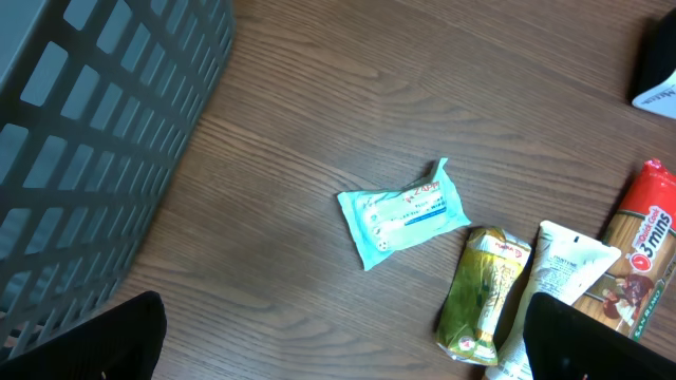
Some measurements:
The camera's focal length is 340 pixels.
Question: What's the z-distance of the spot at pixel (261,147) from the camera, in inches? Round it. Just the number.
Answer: 15

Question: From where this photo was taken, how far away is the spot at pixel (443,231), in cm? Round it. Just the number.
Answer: 37

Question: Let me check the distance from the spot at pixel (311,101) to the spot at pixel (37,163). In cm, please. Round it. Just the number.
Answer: 26

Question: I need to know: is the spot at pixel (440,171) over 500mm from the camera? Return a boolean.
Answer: false

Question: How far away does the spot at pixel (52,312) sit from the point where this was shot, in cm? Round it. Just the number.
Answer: 22

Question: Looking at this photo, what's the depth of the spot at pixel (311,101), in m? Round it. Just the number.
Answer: 0.38

